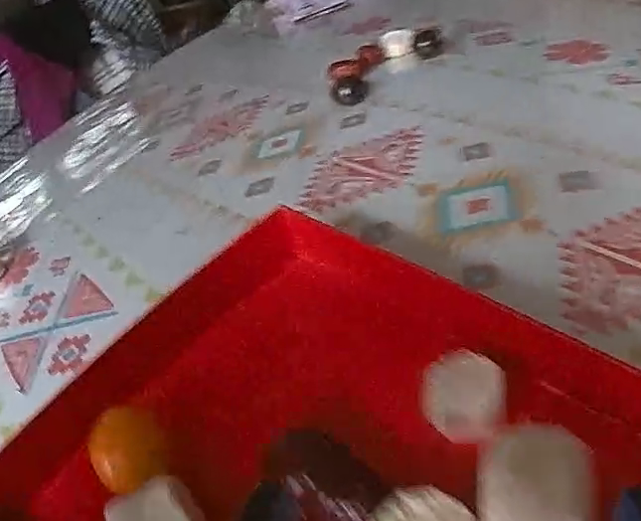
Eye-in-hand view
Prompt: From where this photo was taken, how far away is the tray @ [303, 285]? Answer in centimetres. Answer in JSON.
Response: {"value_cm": 30.5}

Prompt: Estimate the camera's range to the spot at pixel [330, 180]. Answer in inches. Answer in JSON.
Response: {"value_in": 15.1}

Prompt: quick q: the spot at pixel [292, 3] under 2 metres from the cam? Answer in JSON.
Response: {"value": true}

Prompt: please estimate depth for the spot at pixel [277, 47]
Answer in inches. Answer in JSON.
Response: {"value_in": 25.1}

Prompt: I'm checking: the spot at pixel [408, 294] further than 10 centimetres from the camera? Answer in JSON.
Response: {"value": true}

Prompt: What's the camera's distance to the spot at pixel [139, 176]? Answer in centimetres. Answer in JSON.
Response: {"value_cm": 49.2}

